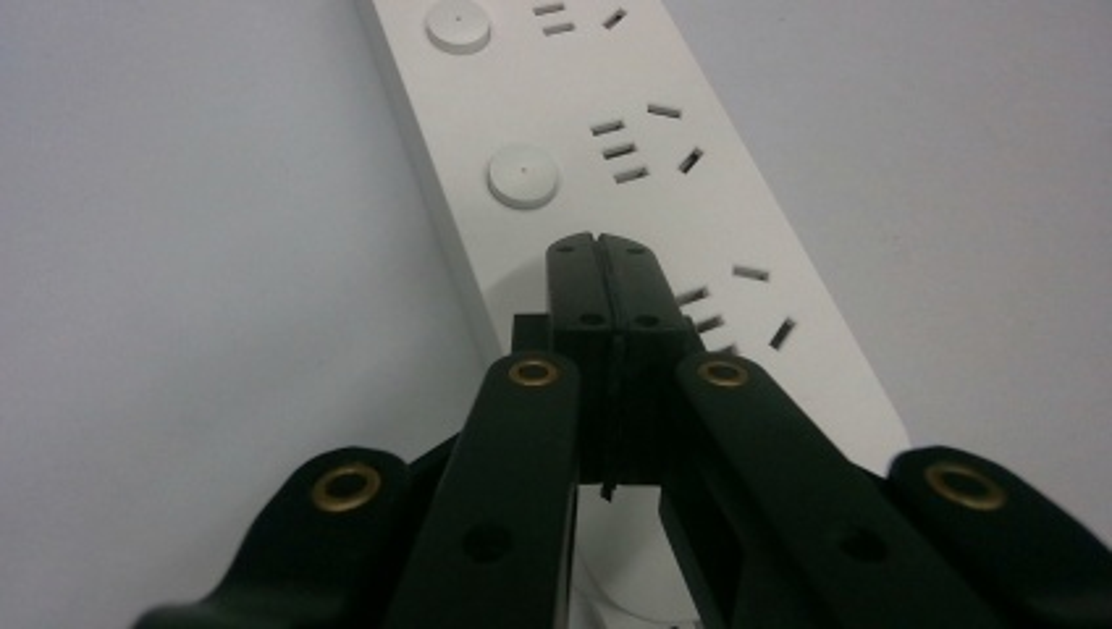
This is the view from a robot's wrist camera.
Before I do anything, I need to know how wide the round button is. (in millimeters) A rough figure will do.
15

What's the range from the camera to the round button? (in millimeters) A rough figure will do.
116

